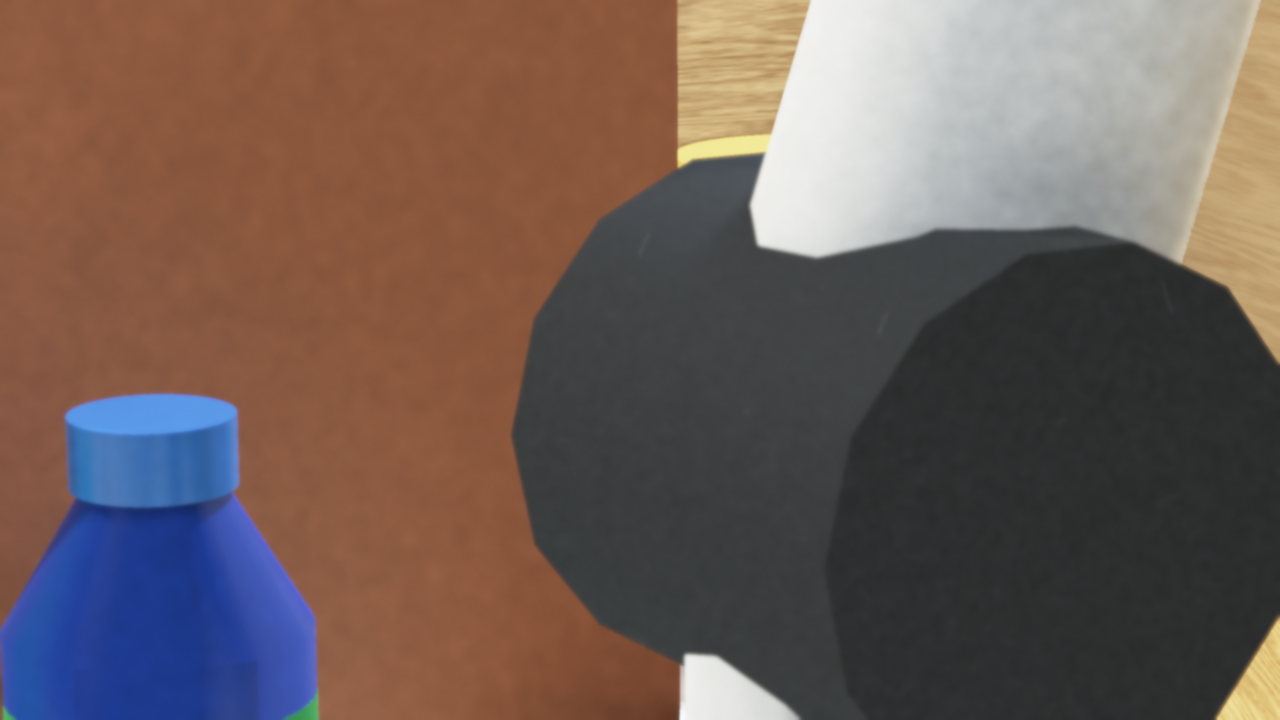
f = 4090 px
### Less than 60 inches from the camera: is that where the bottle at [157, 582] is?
yes

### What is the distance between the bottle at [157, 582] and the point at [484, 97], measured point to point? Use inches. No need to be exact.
6

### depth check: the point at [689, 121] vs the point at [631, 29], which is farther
point at [689, 121]

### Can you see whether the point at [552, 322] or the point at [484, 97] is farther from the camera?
point at [484, 97]

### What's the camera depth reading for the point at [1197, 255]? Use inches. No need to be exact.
201

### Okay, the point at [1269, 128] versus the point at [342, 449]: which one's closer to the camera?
point at [342, 449]

